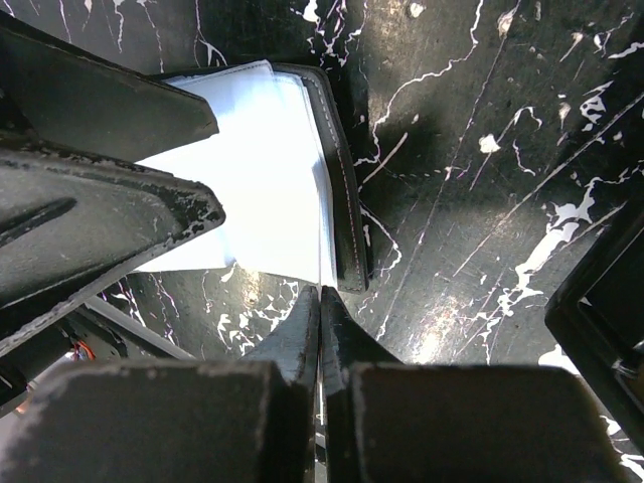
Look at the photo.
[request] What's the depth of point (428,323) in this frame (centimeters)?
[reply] 19 cm.
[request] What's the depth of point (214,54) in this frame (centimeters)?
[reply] 16 cm.
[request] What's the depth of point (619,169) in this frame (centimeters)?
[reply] 12 cm.
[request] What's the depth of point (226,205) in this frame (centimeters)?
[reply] 19 cm.
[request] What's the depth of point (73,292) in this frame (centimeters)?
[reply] 10 cm.
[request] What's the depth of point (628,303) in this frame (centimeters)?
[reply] 10 cm.
